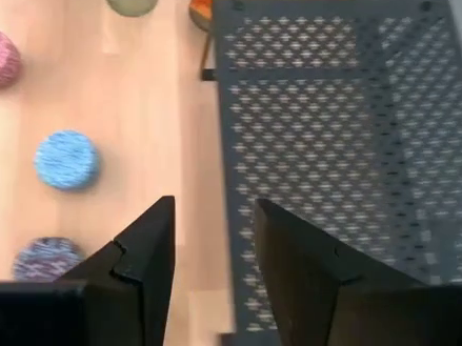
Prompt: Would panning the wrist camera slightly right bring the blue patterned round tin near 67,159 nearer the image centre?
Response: no

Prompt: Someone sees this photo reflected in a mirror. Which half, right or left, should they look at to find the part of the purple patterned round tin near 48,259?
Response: right

